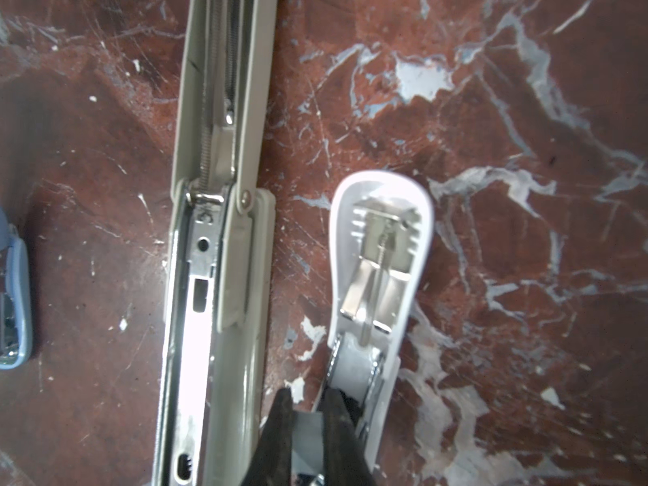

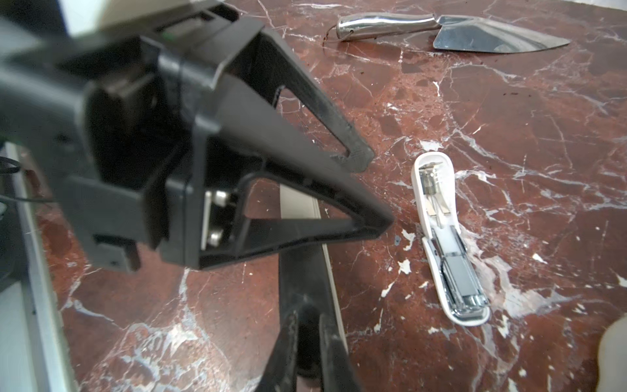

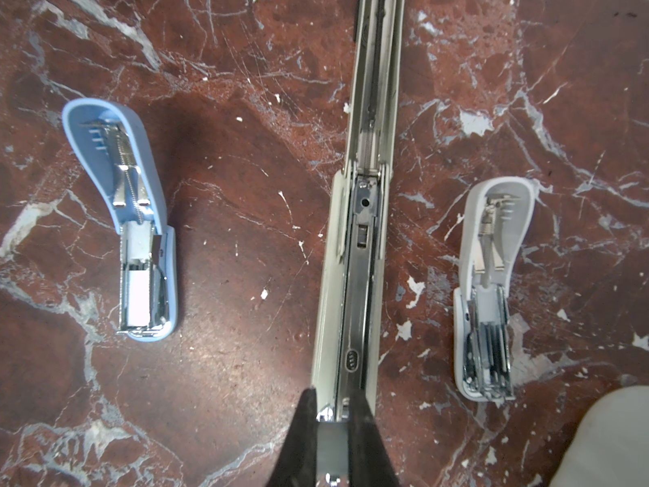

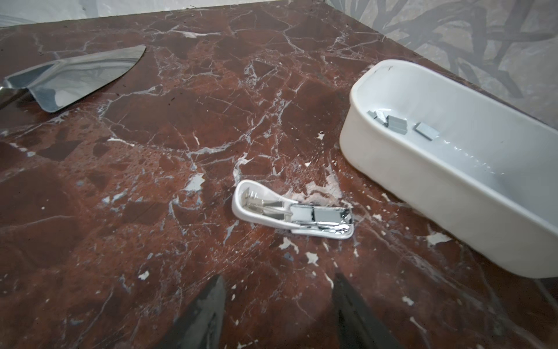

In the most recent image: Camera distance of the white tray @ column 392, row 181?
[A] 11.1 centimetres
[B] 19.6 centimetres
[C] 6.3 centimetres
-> B
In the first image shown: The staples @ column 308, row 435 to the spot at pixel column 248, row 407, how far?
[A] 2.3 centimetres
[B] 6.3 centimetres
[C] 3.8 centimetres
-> C
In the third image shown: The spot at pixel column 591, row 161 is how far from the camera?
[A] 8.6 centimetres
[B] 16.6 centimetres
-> B
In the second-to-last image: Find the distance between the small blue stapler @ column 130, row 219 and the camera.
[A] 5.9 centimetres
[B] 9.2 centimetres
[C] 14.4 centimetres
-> C
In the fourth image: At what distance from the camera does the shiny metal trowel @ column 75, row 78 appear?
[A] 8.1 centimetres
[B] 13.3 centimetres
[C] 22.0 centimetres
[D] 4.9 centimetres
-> C
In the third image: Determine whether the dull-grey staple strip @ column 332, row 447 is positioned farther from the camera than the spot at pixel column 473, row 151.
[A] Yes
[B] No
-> B
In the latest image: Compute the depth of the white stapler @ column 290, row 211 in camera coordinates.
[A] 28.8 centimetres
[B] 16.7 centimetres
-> B
